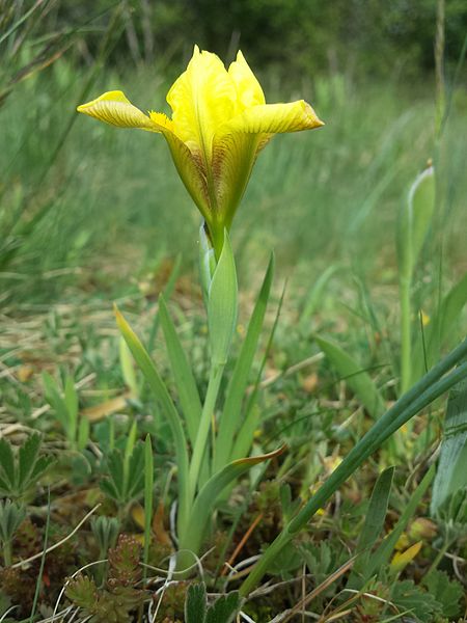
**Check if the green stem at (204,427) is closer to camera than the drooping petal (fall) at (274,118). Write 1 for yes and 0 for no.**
0

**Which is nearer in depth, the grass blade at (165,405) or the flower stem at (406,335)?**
the grass blade

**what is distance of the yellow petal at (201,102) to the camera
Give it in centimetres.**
21.1cm

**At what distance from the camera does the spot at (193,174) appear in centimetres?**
22.0cm

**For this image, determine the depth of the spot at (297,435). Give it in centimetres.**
29.3cm

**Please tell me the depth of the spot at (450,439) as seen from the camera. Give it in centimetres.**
23.3cm

